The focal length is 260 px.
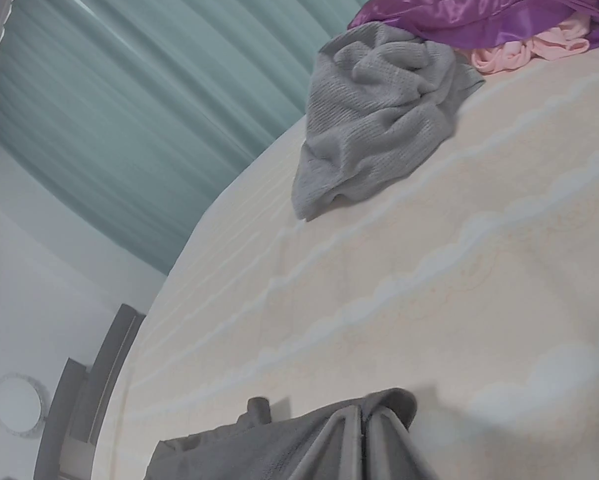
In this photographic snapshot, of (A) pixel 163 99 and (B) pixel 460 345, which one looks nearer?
(B) pixel 460 345

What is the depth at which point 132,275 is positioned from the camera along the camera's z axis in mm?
2282

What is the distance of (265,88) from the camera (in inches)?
52.16

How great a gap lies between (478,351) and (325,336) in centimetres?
9.1

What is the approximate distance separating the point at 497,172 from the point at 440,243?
0.061m

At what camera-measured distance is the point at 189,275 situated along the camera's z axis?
657 mm

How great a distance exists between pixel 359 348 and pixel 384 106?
17.6 centimetres

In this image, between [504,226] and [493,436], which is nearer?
[493,436]

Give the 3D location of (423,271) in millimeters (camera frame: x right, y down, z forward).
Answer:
(65, 15, 123)

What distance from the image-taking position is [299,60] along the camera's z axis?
120.8cm

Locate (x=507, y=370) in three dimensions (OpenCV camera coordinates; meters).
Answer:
(0.073, 0.045, 0.064)

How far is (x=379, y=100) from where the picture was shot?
0.606ft

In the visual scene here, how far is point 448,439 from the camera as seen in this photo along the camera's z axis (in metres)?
0.064

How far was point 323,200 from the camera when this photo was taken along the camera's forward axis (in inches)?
9.34

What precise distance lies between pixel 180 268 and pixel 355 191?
0.854 metres

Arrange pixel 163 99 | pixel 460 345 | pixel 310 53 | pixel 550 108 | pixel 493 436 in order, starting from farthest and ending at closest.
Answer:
pixel 163 99 > pixel 310 53 > pixel 550 108 > pixel 460 345 > pixel 493 436

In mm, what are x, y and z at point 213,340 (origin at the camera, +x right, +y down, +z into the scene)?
(-101, 111, 280)

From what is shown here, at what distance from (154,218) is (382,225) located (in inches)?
88.33

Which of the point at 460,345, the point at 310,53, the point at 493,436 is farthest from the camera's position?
the point at 310,53

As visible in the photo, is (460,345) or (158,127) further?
(158,127)

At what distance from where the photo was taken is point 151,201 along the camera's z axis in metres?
1.921

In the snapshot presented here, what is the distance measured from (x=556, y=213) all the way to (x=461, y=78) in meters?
0.201

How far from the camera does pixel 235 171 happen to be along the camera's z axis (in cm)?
166.9
